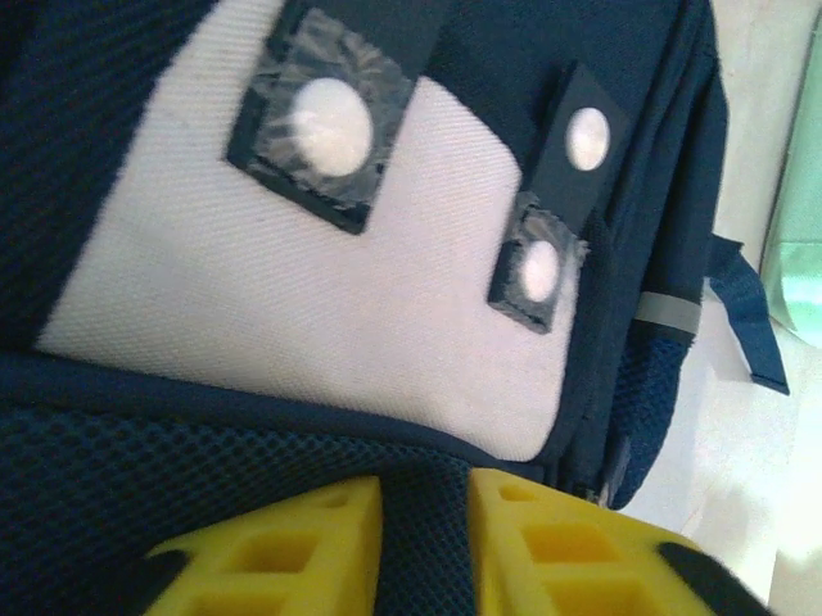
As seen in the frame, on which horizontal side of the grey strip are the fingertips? left
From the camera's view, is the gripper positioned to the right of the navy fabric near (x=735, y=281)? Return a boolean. false
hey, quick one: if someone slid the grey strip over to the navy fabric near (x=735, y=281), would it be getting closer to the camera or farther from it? farther
